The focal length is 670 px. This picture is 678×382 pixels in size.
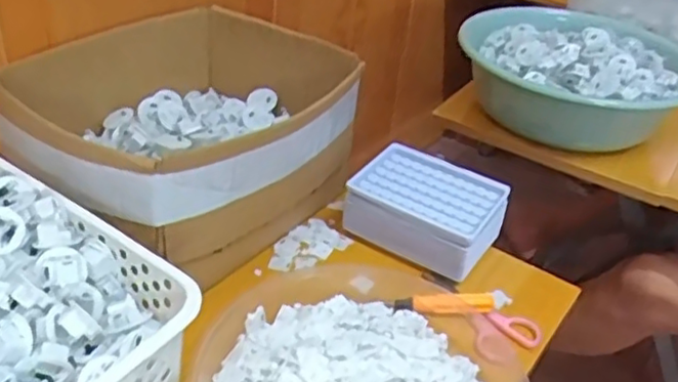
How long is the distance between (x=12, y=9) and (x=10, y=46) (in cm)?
3.8

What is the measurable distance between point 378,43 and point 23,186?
35.58 inches

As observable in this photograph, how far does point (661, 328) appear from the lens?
2.913 ft

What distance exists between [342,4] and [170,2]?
1.342ft

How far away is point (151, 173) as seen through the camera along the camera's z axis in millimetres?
470

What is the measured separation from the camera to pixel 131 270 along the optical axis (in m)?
0.452

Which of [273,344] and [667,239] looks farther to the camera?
[667,239]

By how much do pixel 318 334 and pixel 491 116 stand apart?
1.429 feet

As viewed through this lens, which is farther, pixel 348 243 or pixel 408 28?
pixel 408 28

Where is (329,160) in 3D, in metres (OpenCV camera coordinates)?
(-0.010, -0.030, 0.657)

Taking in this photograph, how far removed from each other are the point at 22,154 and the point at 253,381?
264mm

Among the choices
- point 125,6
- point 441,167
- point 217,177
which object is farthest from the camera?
point 125,6

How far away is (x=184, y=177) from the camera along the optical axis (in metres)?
0.484

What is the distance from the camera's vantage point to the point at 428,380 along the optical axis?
50.0 centimetres

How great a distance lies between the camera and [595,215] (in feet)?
4.283

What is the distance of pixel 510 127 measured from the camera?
0.836m

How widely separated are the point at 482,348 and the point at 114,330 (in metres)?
0.294

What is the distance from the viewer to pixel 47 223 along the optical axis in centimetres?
45.5

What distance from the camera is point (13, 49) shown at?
700 millimetres

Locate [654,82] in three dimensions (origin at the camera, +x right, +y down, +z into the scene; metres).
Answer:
(0.387, -0.133, 0.824)

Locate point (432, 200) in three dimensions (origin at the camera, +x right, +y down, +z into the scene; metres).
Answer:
(0.089, 0.009, 0.635)

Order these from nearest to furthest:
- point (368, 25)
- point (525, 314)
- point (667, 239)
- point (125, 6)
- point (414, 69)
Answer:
point (525, 314) < point (125, 6) < point (667, 239) < point (368, 25) < point (414, 69)

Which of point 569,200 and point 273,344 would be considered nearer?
point 273,344
